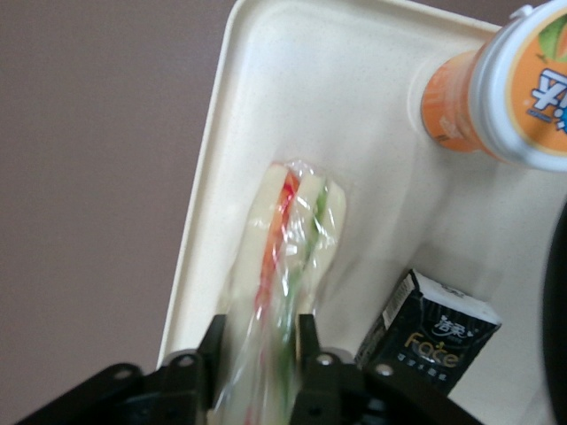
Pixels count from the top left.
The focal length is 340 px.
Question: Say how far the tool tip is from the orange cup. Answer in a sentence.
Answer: The orange cup lies roughly 0.127 m from the fingertips.

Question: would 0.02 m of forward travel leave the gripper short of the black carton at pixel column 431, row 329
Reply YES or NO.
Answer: YES.

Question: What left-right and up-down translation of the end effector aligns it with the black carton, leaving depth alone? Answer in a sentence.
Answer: Lining up the fingers on the black carton means moving them 0.090 m to the right and 0.016 m down.

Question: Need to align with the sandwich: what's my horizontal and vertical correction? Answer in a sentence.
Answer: The gripper is lined up with the sandwich once it moves 0.010 m to the right and 0.034 m up.

